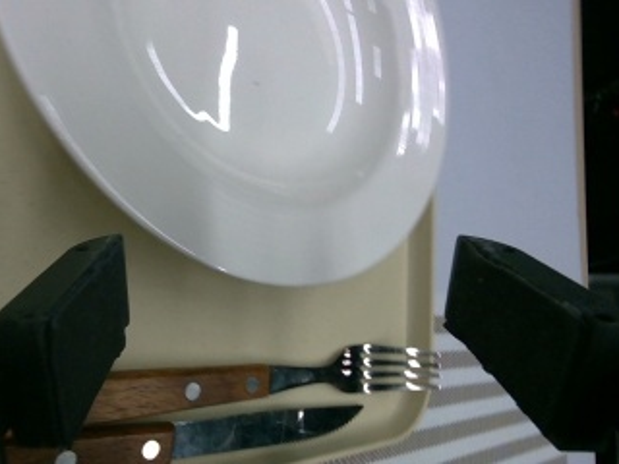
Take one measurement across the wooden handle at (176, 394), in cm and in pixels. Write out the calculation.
Real span ≈ 1.4 cm
Edge pixels: (173, 370), (179, 408)
Span in pixels = √((179 - 173)² + (408 - 370)²) = 38 px
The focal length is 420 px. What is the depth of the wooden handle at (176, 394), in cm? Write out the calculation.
Distance = focal length × real span / span in pixels = 420 × 1.4 / 38 = 15.5 cm
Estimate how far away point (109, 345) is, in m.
0.083
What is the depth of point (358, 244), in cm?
17.4
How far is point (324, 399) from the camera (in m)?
0.198
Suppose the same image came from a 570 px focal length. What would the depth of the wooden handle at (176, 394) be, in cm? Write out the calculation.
Distance = focal length × real span / span in pixels = 570 × 1.4 / 38 = 21.0 cm
